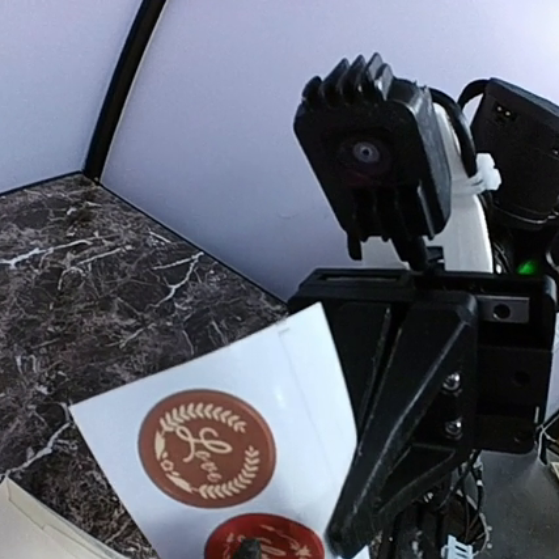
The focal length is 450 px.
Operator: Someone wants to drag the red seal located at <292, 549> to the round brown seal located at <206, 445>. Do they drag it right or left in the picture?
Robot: left
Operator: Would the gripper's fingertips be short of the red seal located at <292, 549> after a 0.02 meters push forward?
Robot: no
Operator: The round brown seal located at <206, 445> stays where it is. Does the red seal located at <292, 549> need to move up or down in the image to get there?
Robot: up
